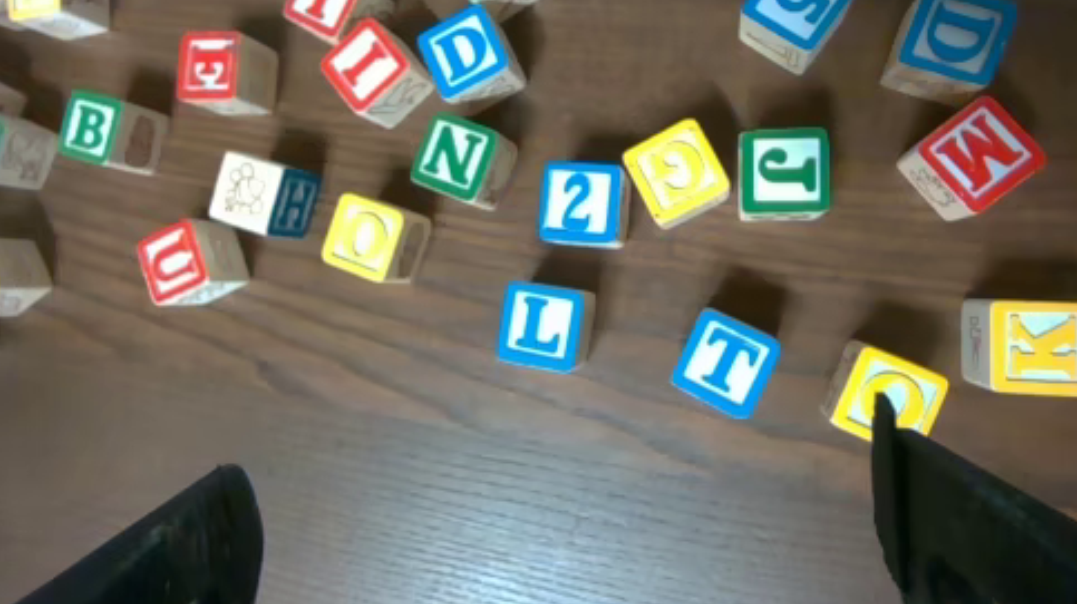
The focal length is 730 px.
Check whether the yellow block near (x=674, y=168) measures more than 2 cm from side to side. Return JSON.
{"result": true}
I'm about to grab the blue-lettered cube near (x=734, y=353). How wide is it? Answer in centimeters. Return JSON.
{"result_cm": 3.0}
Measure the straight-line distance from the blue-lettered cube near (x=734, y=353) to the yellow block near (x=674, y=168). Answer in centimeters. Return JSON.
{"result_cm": 7.0}
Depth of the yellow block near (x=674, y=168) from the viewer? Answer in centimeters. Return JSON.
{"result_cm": 26.5}
